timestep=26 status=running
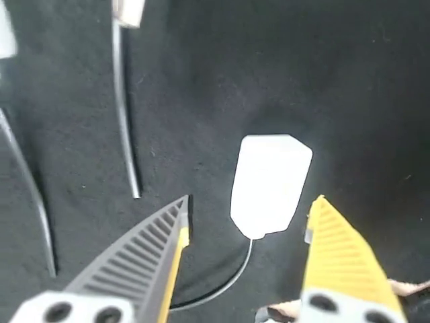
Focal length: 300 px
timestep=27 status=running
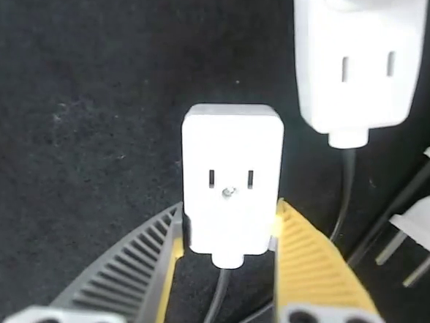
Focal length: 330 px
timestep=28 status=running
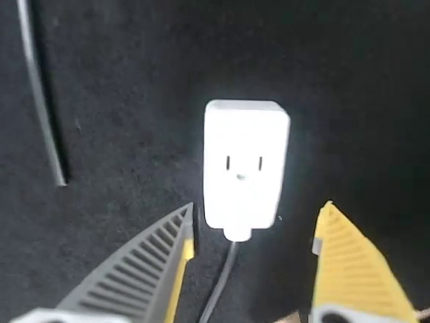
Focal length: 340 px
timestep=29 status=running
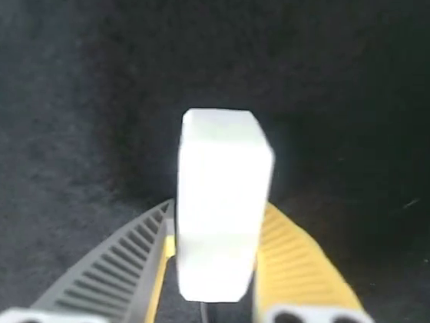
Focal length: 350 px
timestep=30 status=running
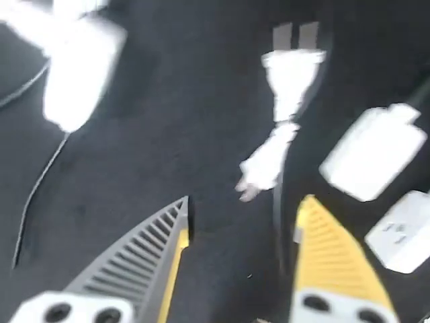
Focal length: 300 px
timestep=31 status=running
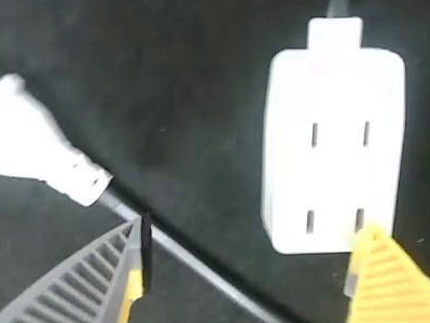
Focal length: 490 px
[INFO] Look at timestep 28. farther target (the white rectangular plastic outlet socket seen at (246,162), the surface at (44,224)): the surface at (44,224)
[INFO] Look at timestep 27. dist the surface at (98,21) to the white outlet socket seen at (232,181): 0.06 m
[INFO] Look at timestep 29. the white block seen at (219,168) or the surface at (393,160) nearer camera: the white block seen at (219,168)
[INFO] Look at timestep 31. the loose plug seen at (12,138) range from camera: 0.12 m
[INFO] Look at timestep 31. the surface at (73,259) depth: 0.10 m
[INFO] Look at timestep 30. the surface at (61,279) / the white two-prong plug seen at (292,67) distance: 0.23 m
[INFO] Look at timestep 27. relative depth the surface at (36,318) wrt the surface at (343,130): -0.03 m
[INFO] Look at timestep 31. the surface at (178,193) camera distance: 0.14 m
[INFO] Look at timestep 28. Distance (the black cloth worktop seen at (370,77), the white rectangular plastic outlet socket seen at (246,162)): 0.06 m
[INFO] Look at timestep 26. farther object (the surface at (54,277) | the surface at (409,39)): the surface at (54,277)
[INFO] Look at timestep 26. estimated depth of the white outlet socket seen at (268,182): 0.13 m
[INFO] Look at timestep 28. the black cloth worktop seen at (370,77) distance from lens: 0.13 m
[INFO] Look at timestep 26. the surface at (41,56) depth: 0.14 m
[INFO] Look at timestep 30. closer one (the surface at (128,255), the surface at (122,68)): the surface at (128,255)
